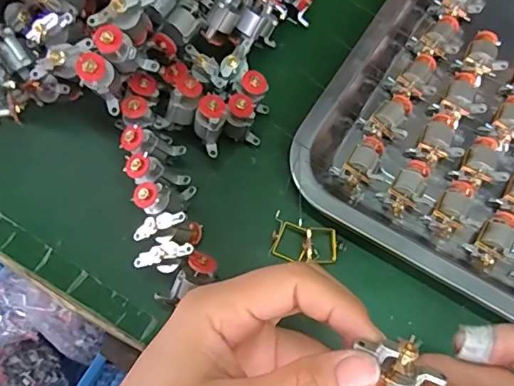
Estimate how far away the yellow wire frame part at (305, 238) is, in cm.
28.3
